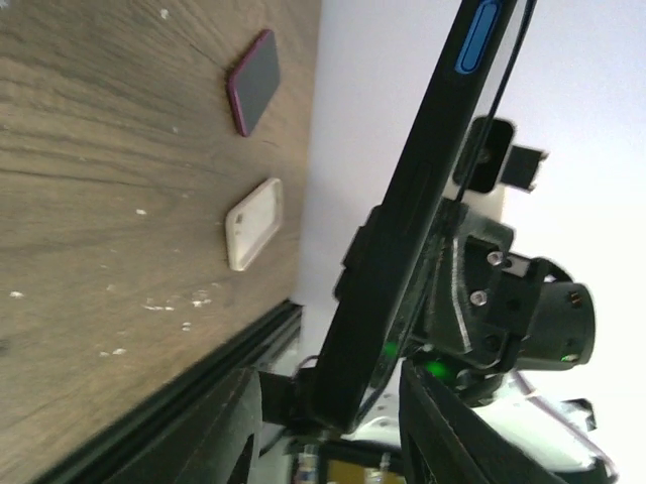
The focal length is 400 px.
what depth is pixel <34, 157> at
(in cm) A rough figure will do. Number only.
21
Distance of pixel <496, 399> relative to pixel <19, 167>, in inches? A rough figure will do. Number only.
15
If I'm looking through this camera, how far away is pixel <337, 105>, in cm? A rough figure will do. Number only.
78
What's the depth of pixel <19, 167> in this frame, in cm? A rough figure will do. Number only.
20
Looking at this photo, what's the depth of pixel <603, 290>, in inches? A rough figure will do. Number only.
28
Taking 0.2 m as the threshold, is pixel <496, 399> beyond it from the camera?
Yes.
